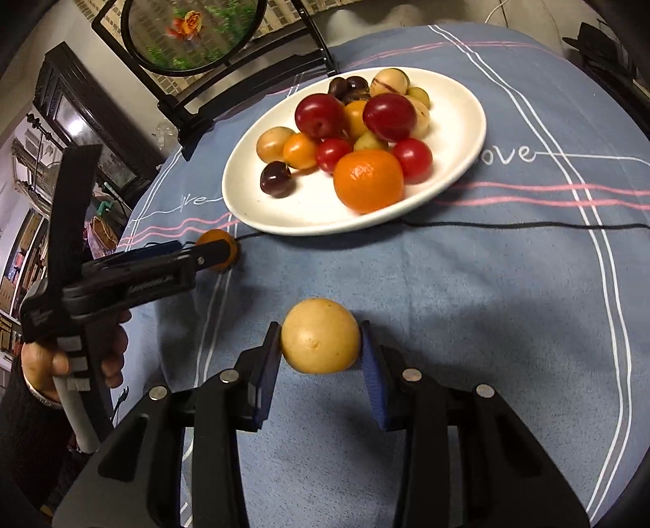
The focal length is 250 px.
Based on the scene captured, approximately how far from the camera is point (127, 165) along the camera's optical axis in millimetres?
1117

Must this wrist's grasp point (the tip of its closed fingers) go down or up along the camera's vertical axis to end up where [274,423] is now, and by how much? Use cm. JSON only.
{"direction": "down", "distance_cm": 6.5}

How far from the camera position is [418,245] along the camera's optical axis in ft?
0.482

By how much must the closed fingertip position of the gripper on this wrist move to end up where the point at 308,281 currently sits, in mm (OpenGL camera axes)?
(-11, 25, -46)

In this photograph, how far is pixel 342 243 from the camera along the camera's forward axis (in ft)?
0.571

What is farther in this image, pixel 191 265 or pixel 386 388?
pixel 191 265

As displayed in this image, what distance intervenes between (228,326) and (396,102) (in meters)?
0.211

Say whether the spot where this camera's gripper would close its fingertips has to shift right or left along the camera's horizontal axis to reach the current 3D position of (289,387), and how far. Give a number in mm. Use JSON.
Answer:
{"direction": "left", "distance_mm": 22}

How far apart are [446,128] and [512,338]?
0.174 metres

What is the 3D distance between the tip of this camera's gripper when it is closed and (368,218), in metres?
0.067

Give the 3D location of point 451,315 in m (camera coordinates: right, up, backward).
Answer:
(0.071, -0.027, -0.122)

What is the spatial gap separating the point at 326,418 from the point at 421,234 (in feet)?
0.414

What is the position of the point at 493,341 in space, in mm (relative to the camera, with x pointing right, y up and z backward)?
(90, -40, -104)

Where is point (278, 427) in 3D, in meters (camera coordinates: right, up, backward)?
(-0.028, -0.103, -0.133)

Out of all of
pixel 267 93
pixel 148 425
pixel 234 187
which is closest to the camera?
pixel 148 425

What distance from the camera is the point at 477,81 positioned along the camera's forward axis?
0.601ft

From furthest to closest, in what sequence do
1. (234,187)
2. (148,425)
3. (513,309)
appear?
(234,187), (513,309), (148,425)

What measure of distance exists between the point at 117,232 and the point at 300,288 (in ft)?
6.652

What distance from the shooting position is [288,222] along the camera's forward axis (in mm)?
188

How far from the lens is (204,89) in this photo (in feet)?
1.206

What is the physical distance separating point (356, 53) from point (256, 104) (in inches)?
8.64

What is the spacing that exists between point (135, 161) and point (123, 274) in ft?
5.218

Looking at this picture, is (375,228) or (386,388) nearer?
(386,388)

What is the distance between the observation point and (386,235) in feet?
0.524

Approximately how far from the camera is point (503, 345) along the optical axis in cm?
10.0

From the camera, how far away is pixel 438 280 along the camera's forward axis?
133 millimetres
